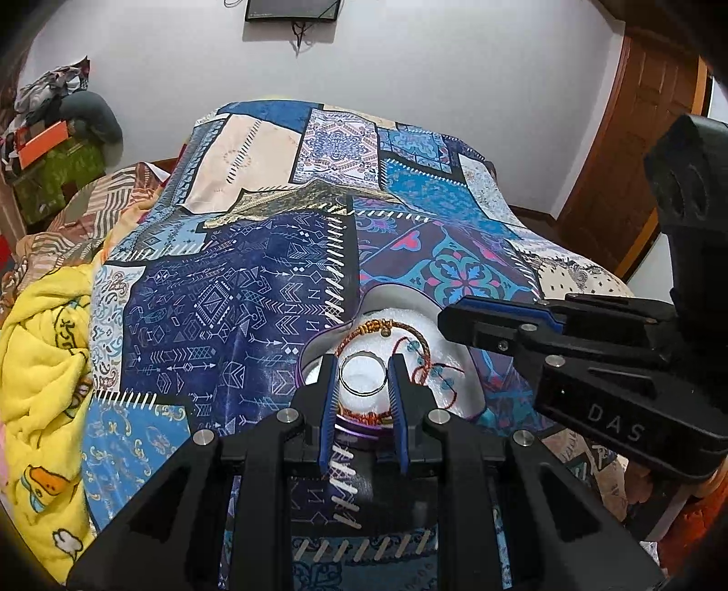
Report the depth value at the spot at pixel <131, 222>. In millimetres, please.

~329 mm

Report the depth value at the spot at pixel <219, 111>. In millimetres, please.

~456 mm

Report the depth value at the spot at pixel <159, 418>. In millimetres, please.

~147 mm

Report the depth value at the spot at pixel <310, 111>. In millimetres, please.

~577 mm

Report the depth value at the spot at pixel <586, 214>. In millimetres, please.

~1509 mm

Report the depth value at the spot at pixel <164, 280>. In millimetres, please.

~208 mm

